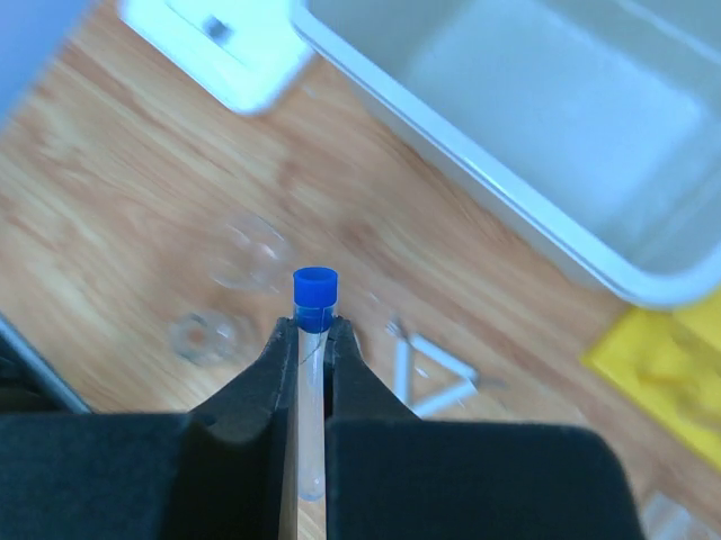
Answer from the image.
Camera-to-spot at pixel (409, 381) range (cm)?
38.2 cm
Is it the spot at pixel (527, 269) or the spot at pixel (283, 498) that's closer to the camera?
The spot at pixel (283, 498)
Need depth of the spot at pixel (144, 311) from the camera. Use cm.
43.9 cm
Which sits closer to the camera, the spot at pixel (238, 307) or the spot at pixel (676, 435), in this frame?
The spot at pixel (676, 435)
So how far away from us is the spot at pixel (550, 173) in this picture (cm)?
39.0 cm
